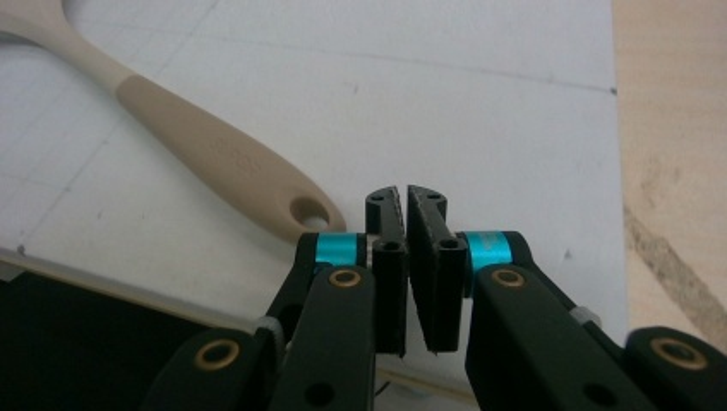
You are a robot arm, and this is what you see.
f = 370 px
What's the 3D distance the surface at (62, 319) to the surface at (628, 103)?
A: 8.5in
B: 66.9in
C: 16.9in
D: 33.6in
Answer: A
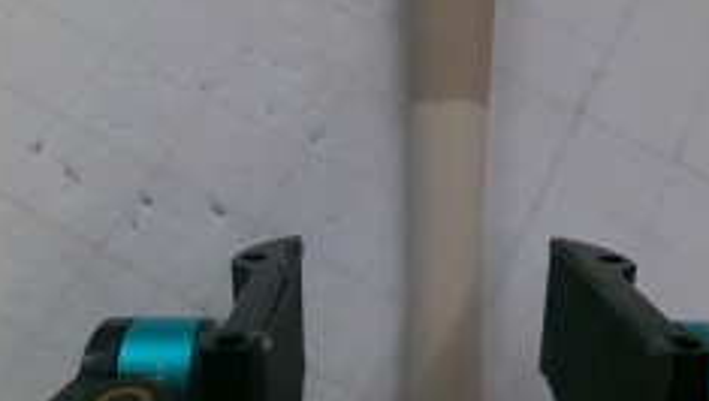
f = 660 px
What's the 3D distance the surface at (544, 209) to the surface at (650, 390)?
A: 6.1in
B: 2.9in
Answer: B
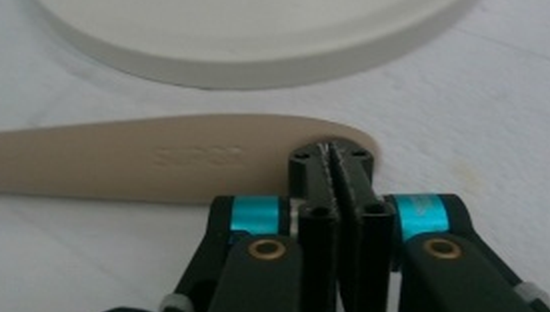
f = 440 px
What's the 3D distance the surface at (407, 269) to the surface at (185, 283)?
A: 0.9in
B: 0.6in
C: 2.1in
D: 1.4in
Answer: D
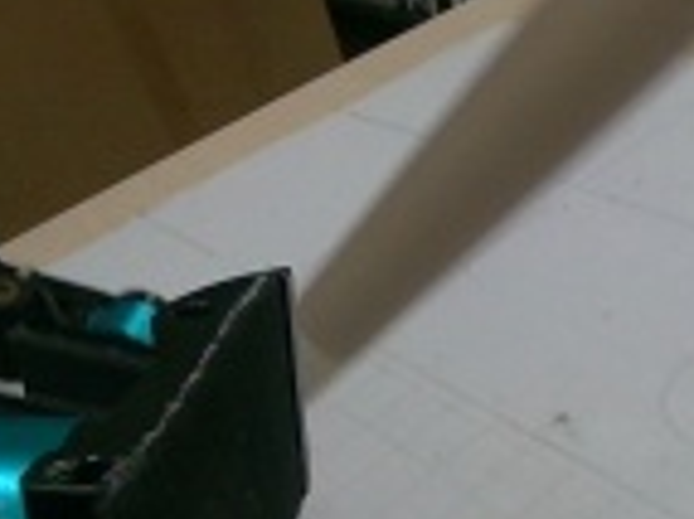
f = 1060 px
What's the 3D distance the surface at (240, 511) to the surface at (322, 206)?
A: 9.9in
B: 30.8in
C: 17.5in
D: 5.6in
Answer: C
